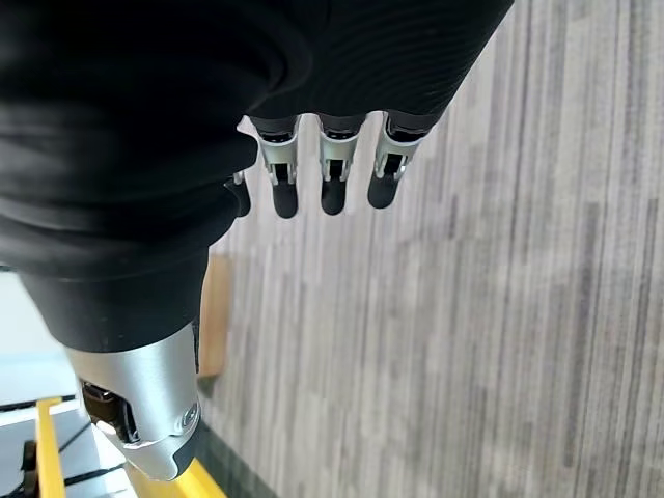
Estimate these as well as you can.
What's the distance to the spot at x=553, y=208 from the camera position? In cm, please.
42.1
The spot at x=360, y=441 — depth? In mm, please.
658
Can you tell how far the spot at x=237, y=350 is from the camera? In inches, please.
38.9
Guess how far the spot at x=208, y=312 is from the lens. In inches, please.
39.5
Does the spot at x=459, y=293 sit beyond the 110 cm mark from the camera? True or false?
False.
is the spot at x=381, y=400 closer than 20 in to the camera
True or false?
False.
